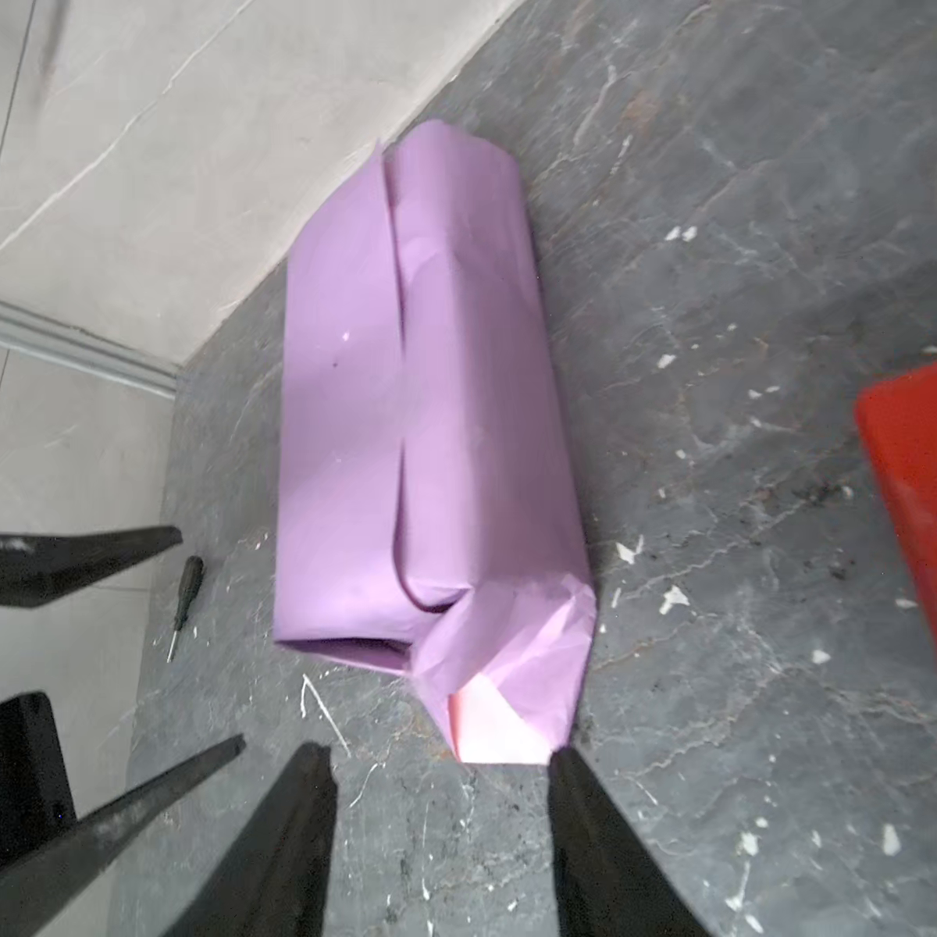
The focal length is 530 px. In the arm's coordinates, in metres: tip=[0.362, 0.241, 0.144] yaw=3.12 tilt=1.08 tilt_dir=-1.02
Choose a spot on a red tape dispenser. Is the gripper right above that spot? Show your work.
Red tape dispenser: pixel (936, 502)
Going straight down, the gripper lands at: (704, 728)
Offset right in the picture ≈ 0.076 m
Offset up in the picture ≈ 0.044 m
Picture right, in the arm's axes = (cos(yaw), sin(yaw)) = (cos(3.12), sin(3.12)) = (-1.000, 0.022)
Picture up, in the arm's axes = (-sin(yaw), cos(yaw)) = (-0.022, -1.000)
Move = offset right · picture right + offset up · picture up = 0.076 · (-1.000, 0.022) + 0.044 · (-0.022, -1.000) = (-0.077, -0.042) m
New position = tip + move = (0.362, 0.241) + (-0.077, -0.042) = (0.285, 0.199) m
Distance to move = √((-0.077)² + (-0.042)²) = 0.088 m
Lined up (within 0.02 m)? 0.088 ≥ 0.02, so no
